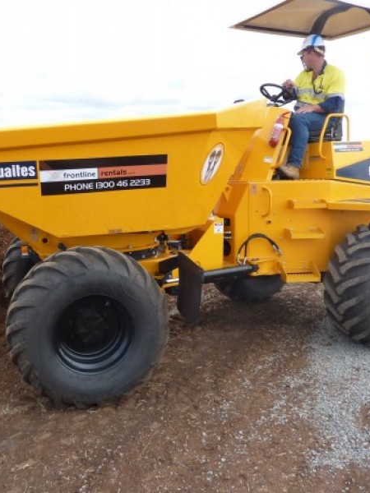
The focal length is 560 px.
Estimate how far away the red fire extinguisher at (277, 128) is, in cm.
473.8
